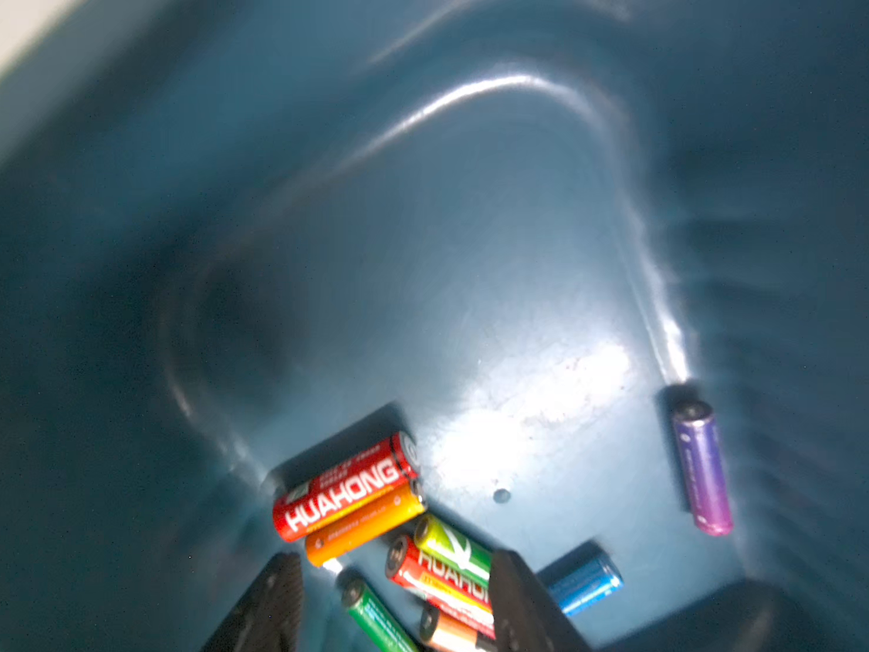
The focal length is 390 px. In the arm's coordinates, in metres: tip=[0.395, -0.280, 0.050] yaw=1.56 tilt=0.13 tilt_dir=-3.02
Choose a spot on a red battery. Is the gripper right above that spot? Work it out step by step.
Red battery: at (363, 477)
Where the gripper would land: (401, 499)
Offset right in the image ≈ -0.011 m
Offset up in the image ≈ 0.007 m
Image right, in the arm's axes = (cos(yaw), sin(yaw)) = (cos(1.56), sin(1.56)) = (0.011, 1.000)
Image up, in the arm's axes = (-sin(yaw), cos(yaw)) = (-1.000, 0.011)
Move = offset right × image right + offset up × image up = -0.011 × (0.011, 1.000) + 0.007 × (-1.000, 0.011) = (-0.007, -0.011) m
Goal = tip + move = (0.395, -0.280) + (-0.007, -0.011) = (0.388, -0.291) m
Length of the move = √((-0.007)² + (-0.011)²) = 0.013 m
Lined up (within 0.02 m)? 0.013 < 0.02, so yes
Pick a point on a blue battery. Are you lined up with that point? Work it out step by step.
Blue battery: at (594, 580)
Where the gripper would land: (401, 499)
Offset right in the image ≈ 0.066 m
Offset up in the image ≈ -0.037 m
Image right, in the arm's axes = (cos(yaw), sin(yaw)) = (cos(1.56), sin(1.56)) = (0.011, 1.000)
Image up, in the arm's axes = (-sin(yaw), cos(yaw)) = (-1.000, 0.011)
Move = offset right × image right + offset up × image up = 0.066 × (0.011, 1.000) + (-0.037) × (-1.000, 0.011) = (0.038, 0.066) m
Goal = tip + move = (0.395, -0.280) + (0.038, 0.066) = (0.433, -0.214) m
Length of the move = √(0.038² + 0.066²) = 0.076 m
Lined up (within 0.02 m)? 0.076 ≥ 0.02, so no
